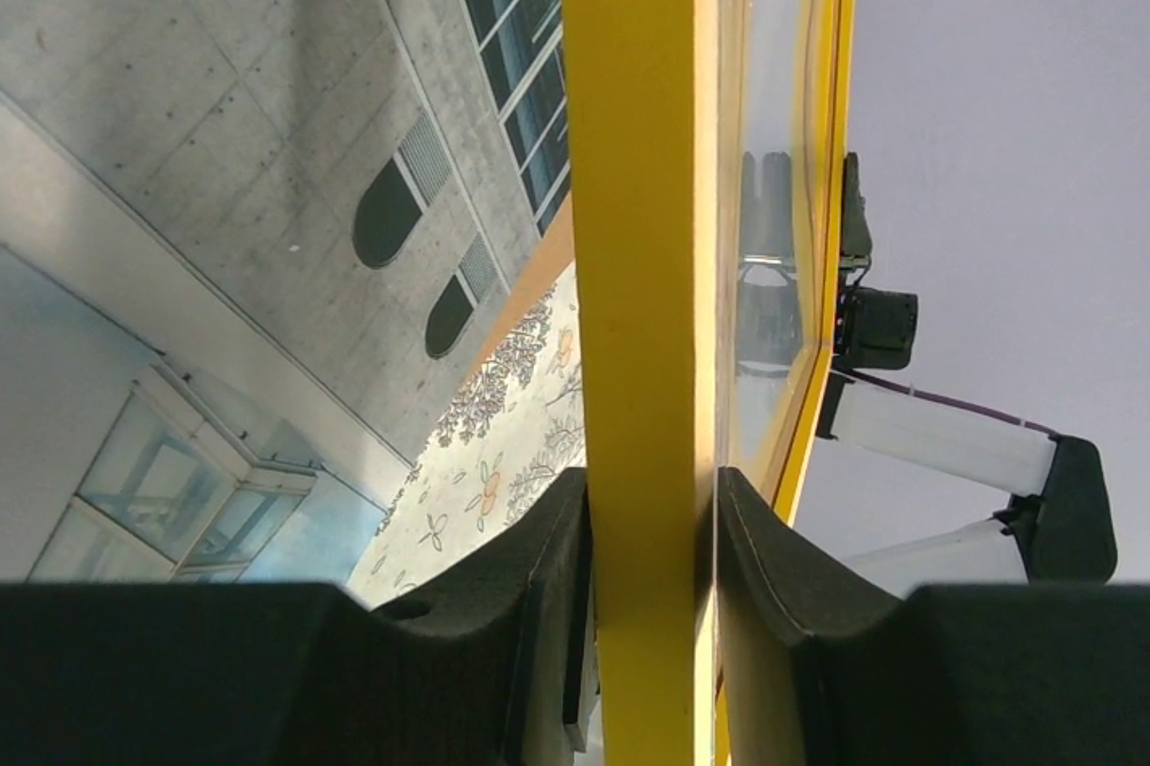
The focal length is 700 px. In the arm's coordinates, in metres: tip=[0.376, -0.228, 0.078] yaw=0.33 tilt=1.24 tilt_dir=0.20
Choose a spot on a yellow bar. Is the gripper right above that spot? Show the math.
Yellow bar: at (636, 34)
Where the gripper would land: (411, 394)
Gap right in the picture: about 0.014 m
Gap up in the picture: about 0.088 m
Picture right, in the arm's axes = (cos(yaw), sin(yaw)) = (cos(0.33), sin(0.33)) = (0.946, 0.324)
Picture up, in the arm's axes = (-sin(yaw), cos(yaw)) = (-0.324, 0.946)
Move = gap right * picture right + gap up * picture up = 0.014 * (0.946, 0.324) + 0.088 * (-0.324, 0.946) = (-0.015, 0.088) m
New position = tip + move = (0.376, -0.228) + (-0.015, 0.088) = (0.361, -0.140) m
Length of the move = sqrt((-0.015)^2 + 0.088^2) = 0.089 m
Lined up (within 0.02 m)? 0.089 >= 0.02, so no
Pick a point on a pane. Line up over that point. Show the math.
Pane: at (151, 484)
Where the gripper would land: (411, 394)
Gap right in the picture: about -0.046 m
Gap up in the picture: about 0.043 m (measured parallel to the ground, though from here the point appears below the landing spot)
Picture right, in the arm's axes = (cos(yaw), sin(yaw)) = (cos(0.33), sin(0.33)) = (0.946, 0.324)
Picture up, in the arm's axes = (-sin(yaw), cos(yaw)) = (-0.324, 0.946)
Move = gap right * picture right + gap up * picture up = -0.046 * (0.946, 0.324) + 0.043 * (-0.324, 0.946) = (-0.057, 0.026) m
New position = tip + move = (0.376, -0.228) + (-0.057, 0.026) = (0.319, -0.202) m
Length of the move = sqrt((-0.057)^2 + 0.026^2) = 0.063 m
Lined up to begin with (within 0.02 m)? 0.063 >= 0.02, so no
